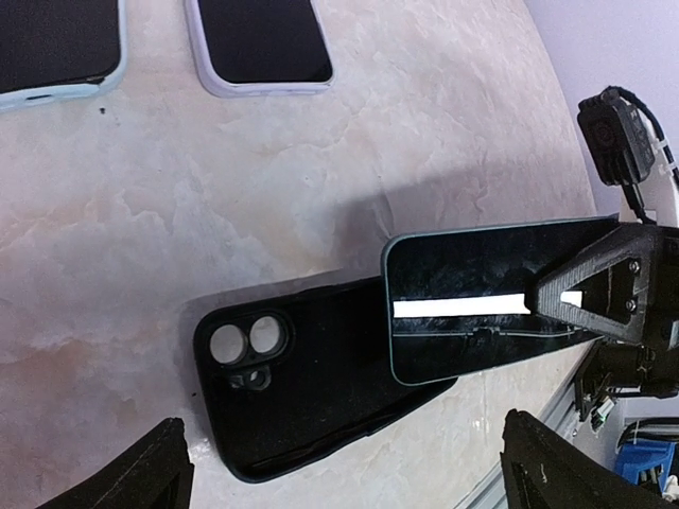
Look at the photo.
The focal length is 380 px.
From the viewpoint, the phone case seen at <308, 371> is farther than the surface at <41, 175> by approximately 0.05 meters.
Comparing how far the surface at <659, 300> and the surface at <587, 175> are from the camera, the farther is the surface at <587, 175>.
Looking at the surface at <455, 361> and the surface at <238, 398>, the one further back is the surface at <455, 361>.
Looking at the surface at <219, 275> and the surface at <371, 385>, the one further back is the surface at <371, 385>.
